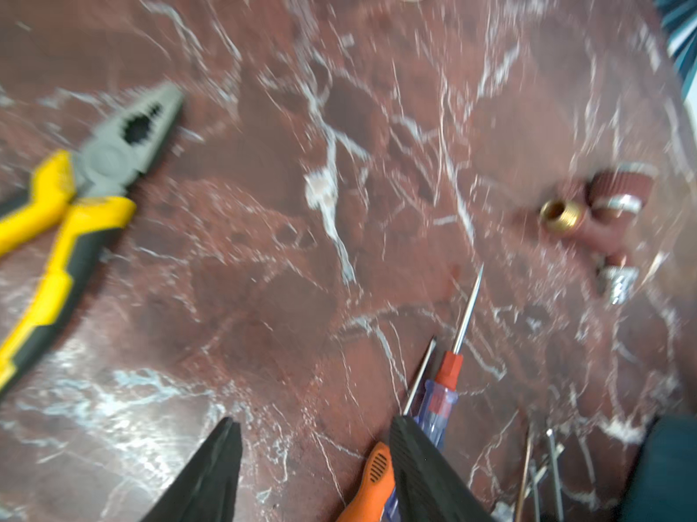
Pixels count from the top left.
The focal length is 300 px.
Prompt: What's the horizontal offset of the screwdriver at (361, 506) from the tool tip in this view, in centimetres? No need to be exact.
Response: Right 3 cm.

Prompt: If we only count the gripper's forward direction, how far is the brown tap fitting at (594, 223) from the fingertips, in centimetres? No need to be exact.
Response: 16 cm.

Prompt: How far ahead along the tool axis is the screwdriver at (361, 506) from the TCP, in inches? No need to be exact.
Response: 1 in.

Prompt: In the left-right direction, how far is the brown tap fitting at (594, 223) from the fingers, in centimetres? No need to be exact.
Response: Right 22 cm.

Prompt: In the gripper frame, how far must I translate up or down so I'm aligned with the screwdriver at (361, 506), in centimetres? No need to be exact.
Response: Down 11 cm.

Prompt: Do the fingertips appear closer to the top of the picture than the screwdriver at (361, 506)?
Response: Yes.

